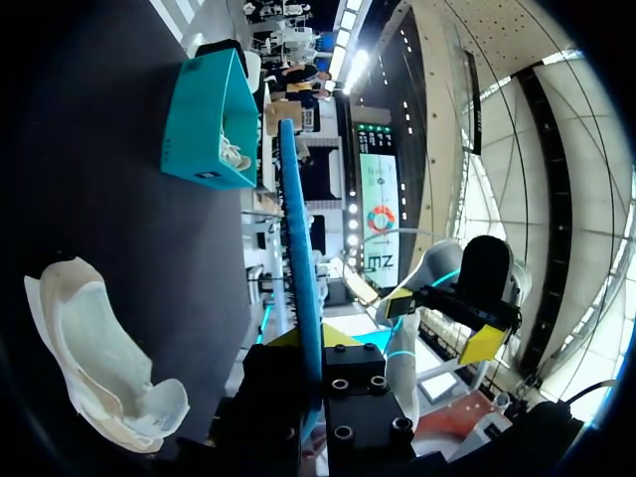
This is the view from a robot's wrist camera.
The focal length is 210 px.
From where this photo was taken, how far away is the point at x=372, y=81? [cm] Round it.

582 cm or so.

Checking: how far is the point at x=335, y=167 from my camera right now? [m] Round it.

Its depth is about 6.61 m.

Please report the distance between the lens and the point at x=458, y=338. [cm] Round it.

I'd estimate 391 cm.

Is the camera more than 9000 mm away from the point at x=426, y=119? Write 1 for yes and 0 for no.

0

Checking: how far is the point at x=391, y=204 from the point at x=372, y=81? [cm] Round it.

Looks like 469 cm.

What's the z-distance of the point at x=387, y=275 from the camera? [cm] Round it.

Depth: 671 cm.

